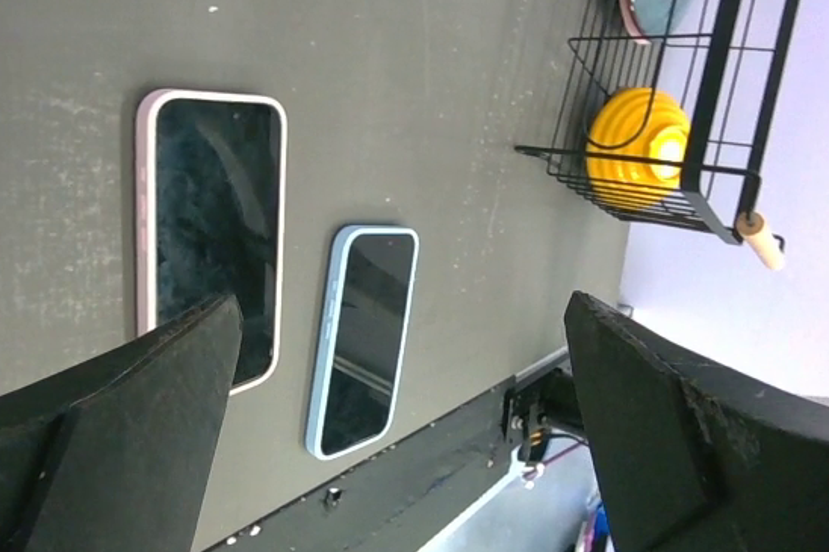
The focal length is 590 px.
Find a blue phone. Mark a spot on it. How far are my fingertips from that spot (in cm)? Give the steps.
Where the fingertips would meet: pixel (400, 310), depth ≈ 14.9 cm
Blue phone: pixel (363, 327), depth ≈ 38.1 cm
Ahead = object depth − fingertip depth = 38.1 − 14.9 = 23.2 cm
Right of the fingertips ≈ -2.2 cm
Down from the fingertips ≈ 4.1 cm
Straight-line distance = √(ahead² + right² + down²) = √(23.2² + (-2.2)² + 4.1²) = 23.7 cm
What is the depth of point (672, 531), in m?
0.090
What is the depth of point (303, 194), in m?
0.334
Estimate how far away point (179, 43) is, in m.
0.258
